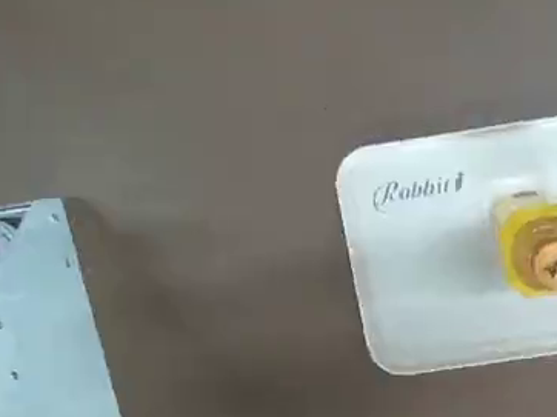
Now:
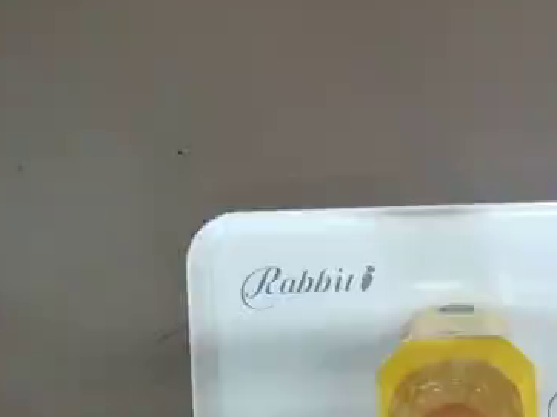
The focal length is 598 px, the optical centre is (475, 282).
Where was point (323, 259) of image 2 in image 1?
[427, 172]
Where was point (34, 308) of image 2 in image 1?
[237, 230]
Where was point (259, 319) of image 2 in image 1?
[389, 219]
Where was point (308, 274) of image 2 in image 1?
[417, 184]
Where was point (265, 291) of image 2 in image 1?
[390, 199]
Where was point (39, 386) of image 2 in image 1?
[249, 282]
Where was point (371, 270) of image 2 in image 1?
[461, 175]
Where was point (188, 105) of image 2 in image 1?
[318, 74]
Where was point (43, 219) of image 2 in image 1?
[233, 168]
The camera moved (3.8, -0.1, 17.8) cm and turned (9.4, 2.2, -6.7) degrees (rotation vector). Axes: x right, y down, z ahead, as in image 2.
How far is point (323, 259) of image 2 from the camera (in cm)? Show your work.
Same point in image 1: (427, 172)
Lens distortion: small
Without the rotation = (427, 172) rotated by (-9.4, -2.2, 6.7) degrees = (412, 265)
Disparity in x = 412 - 323 = 89 px
Pixels from centre = 412 - 475 = -63 px
Depth = (focal length * move right - pixels from centre * move ahead) / disparity = (598 * 3.8 - (-63) * 17.8) / 89 = (2272.4 - (-1121.4)) / 89 = 3393.8 / 89 = 38.1 cm
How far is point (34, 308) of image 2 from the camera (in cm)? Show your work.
Same point in image 1: (237, 230)
Lens distortion: too large to triangulate
Depth: about 38.1 cm
